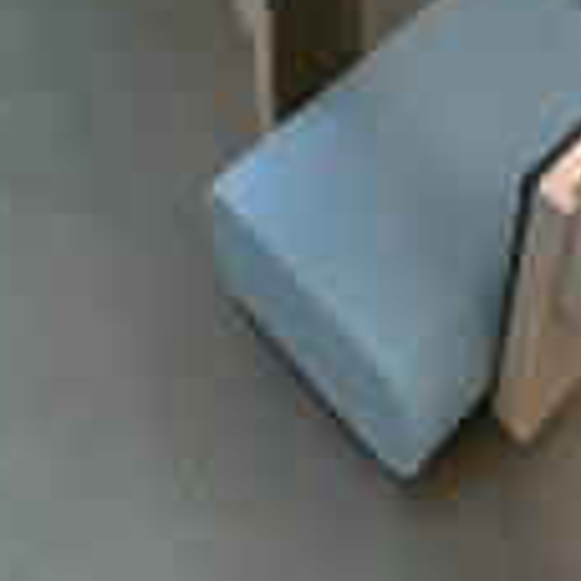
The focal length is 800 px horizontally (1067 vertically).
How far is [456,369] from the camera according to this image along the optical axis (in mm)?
131

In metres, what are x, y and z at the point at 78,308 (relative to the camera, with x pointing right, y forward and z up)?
(-0.042, 0.164, -0.003)

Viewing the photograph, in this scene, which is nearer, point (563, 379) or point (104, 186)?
point (563, 379)

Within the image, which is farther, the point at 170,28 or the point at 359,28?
the point at 170,28

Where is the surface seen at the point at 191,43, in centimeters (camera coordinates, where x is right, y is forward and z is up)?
(-2.4, 20.4, 4.4)

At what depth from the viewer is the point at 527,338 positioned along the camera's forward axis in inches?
4.83

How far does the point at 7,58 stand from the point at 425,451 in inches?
5.25

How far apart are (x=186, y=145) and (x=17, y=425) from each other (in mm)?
62

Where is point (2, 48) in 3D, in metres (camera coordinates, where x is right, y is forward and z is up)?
(-0.070, 0.209, 0.044)

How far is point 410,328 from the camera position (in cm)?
12.7

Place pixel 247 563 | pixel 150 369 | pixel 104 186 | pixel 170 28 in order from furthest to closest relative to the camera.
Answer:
pixel 170 28 > pixel 104 186 > pixel 150 369 > pixel 247 563

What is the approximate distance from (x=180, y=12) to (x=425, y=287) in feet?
0.350

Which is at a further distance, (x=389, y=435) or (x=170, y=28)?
(x=170, y=28)

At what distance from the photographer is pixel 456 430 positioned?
141 millimetres

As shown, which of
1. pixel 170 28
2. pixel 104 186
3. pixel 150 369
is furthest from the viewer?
pixel 170 28

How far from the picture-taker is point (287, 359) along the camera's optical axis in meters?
0.153

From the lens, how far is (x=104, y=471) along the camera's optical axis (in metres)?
0.144

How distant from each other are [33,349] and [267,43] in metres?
0.063

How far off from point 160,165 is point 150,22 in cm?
4.0

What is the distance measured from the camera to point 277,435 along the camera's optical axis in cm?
14.4

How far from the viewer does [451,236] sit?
0.136 meters

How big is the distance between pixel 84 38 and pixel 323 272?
102 mm

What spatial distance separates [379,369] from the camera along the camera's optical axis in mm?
125
